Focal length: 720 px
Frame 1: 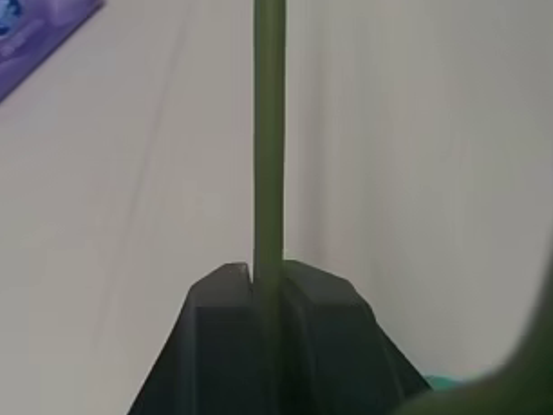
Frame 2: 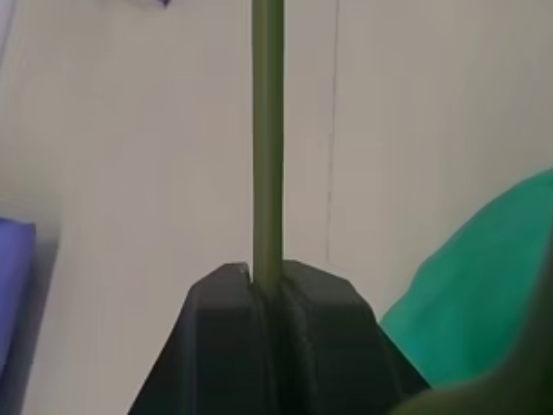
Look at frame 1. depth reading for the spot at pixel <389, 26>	13.0 inches
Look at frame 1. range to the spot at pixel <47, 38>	16.3 inches
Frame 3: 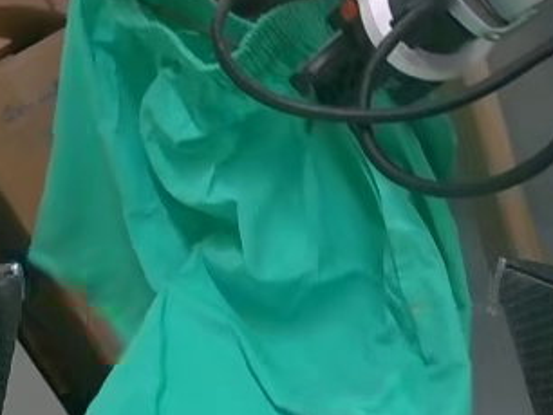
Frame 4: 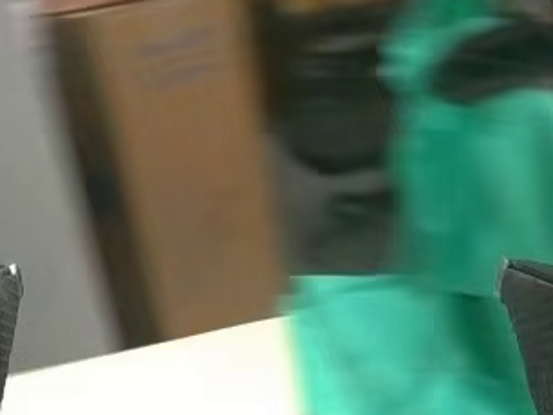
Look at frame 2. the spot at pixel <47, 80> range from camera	20.5 inches
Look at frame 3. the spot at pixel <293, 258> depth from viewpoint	15.1 inches
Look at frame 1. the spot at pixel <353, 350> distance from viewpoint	2.9 inches
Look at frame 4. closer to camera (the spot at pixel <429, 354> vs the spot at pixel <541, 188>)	the spot at pixel <541, 188>
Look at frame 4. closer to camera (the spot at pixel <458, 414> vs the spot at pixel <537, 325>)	the spot at pixel <537, 325>
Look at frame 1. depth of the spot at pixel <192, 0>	15.9 inches
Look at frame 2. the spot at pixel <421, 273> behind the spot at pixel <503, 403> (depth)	5.0 inches
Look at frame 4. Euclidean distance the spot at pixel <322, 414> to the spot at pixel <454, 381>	3.2 inches
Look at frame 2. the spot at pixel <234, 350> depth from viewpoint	2.8 inches
